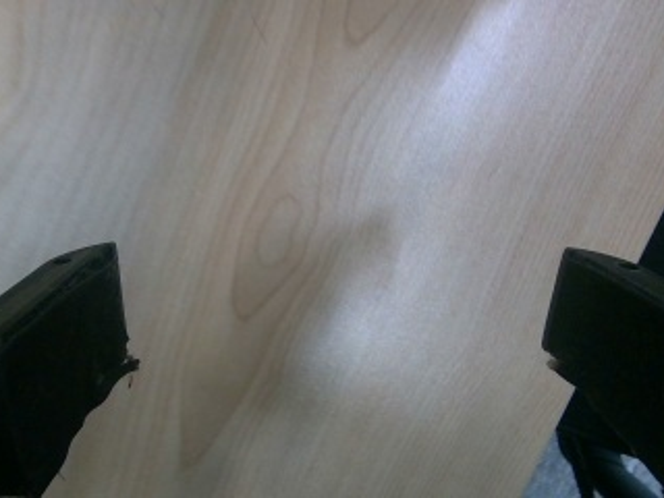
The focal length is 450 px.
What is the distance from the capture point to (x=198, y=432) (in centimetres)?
15.4

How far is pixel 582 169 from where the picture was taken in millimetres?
164

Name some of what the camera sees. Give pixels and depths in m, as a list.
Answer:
- desk [289, 156]: 0.148 m

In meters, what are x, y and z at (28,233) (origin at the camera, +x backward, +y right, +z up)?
(-0.139, -0.100, 0.005)

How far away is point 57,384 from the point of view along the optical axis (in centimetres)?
6.7

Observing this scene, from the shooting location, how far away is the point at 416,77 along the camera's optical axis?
15.2 centimetres

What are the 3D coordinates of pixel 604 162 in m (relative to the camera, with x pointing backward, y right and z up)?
(-0.165, 0.094, 0.030)

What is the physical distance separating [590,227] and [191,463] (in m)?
0.16

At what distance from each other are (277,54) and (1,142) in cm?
9.3

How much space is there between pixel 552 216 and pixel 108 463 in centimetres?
17.8

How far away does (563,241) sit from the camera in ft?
0.54

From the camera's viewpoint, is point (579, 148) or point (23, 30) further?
point (579, 148)

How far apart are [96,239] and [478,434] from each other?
15.1 cm

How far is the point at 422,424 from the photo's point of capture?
16.5cm

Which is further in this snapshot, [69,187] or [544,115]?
[544,115]

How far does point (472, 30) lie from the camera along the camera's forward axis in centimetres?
15.3

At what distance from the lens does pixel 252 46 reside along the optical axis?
5.63 inches

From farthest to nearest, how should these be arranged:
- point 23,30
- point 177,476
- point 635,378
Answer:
point 177,476, point 23,30, point 635,378
